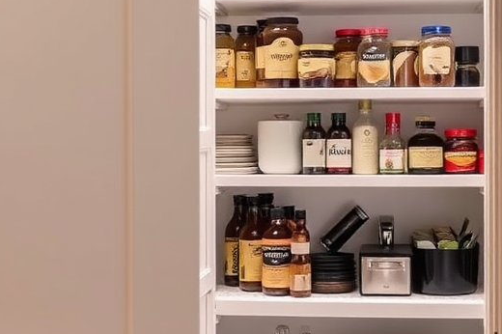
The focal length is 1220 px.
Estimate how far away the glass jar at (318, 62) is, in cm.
319.9
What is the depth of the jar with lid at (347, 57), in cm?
323.8
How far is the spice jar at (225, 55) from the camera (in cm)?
325.2
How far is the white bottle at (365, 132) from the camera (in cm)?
321.3
